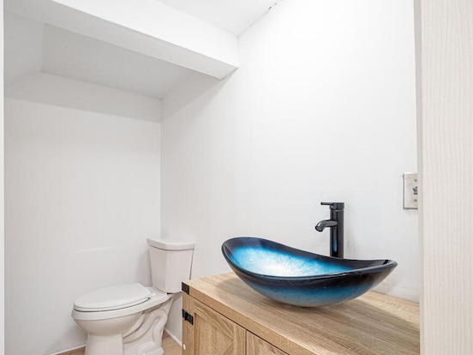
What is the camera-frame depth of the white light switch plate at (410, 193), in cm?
85.5
